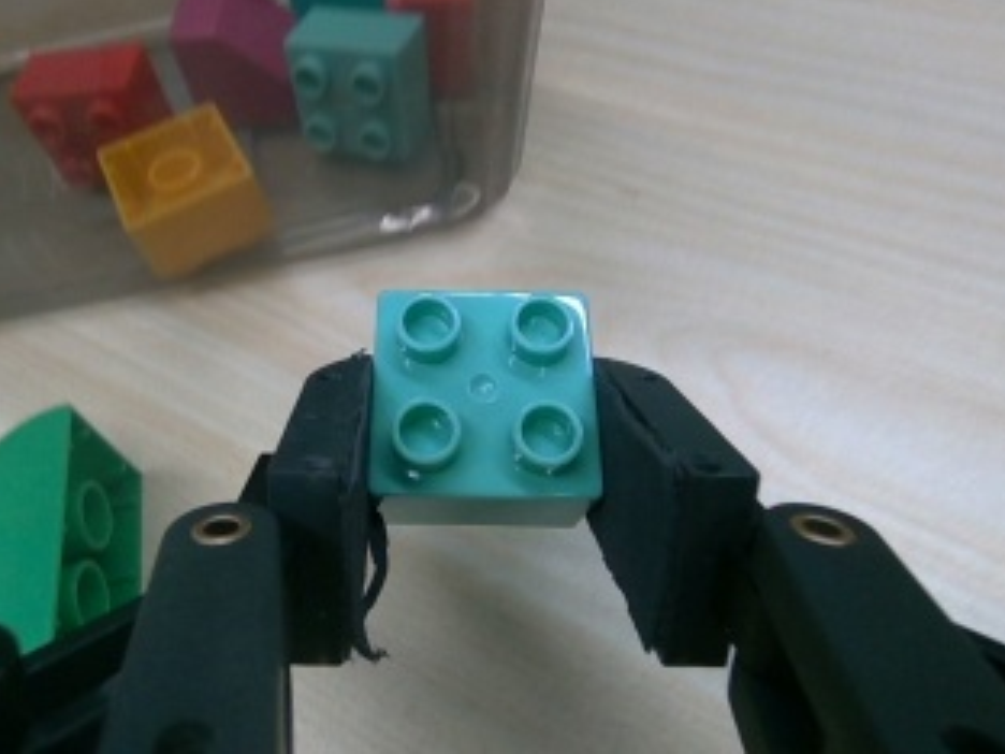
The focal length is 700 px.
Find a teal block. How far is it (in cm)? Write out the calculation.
Position in the image: (481, 404)
Endpoints: (483, 522), (488, 290)
Span in the image = sqrt((488 - 483)^2 + (522 - 290)^2) = 232 px
Actual span: about 3.5 cm
Depth = focal length * actual span / span in the image = 700 * 3.5 / 232 = 10.6 cm
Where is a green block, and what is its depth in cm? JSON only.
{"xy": [37, 526], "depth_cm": 11.6}
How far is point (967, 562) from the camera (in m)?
0.129
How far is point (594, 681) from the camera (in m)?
0.124
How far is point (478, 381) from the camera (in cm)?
9.9
